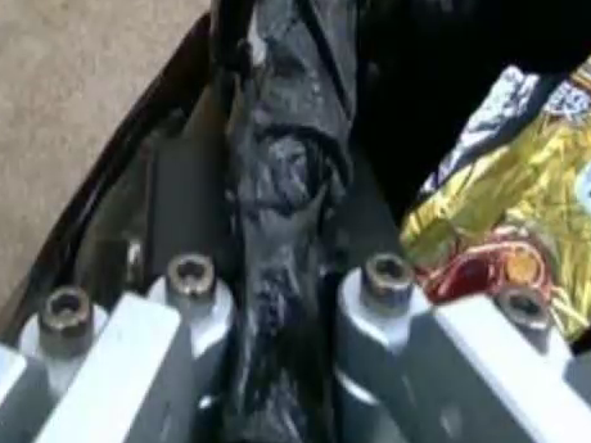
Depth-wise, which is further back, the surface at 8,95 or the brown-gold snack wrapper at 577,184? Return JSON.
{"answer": "surface at 8,95"}
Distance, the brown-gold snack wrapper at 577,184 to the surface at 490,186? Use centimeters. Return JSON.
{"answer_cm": 3}
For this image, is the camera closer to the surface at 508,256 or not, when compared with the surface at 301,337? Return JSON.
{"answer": false}
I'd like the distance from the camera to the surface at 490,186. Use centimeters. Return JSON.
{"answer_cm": 22}
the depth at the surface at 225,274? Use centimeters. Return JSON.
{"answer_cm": 9}
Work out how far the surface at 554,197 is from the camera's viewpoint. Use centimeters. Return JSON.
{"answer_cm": 22}
